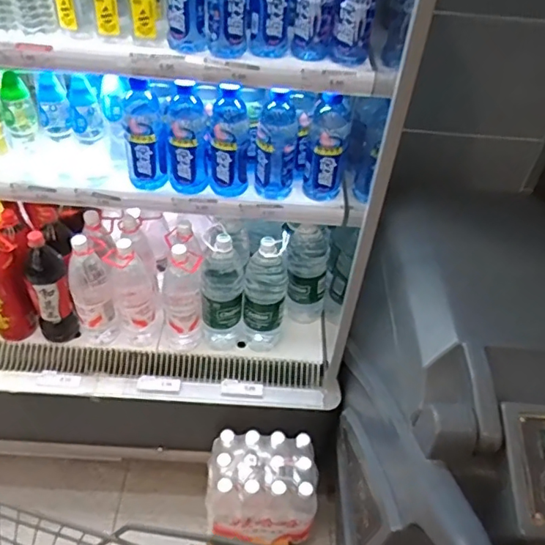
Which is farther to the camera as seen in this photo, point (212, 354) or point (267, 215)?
point (212, 354)

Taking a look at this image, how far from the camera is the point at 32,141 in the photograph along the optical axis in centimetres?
111.1

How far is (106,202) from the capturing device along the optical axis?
1172 millimetres

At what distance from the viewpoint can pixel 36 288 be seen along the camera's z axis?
1203 mm

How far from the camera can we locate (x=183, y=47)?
3.156ft

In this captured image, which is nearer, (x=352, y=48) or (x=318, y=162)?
(x=352, y=48)

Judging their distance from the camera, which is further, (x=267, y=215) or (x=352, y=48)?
(x=267, y=215)

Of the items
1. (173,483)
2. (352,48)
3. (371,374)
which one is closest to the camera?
(352,48)

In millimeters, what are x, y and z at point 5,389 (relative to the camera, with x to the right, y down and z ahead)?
(-649, 284, 1257)

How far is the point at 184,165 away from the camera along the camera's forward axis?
1106mm

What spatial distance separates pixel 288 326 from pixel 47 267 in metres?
0.640

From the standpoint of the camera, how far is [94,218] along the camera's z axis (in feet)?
4.080

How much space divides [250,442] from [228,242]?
48.7cm

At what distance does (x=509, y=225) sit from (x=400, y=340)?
594 mm

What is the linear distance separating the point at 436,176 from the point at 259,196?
1.738 feet

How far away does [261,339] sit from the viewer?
135.7cm

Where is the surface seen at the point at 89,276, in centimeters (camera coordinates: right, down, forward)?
(-43.2, 0.9, 121.9)

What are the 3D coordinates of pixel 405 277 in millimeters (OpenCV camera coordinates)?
(251, 9, 976)

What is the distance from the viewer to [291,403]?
1.258m

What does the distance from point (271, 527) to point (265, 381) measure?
0.337m

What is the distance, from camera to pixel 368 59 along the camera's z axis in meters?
0.994

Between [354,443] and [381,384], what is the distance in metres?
0.168

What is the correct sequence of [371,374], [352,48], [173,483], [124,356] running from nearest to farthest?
[352,48]
[371,374]
[124,356]
[173,483]
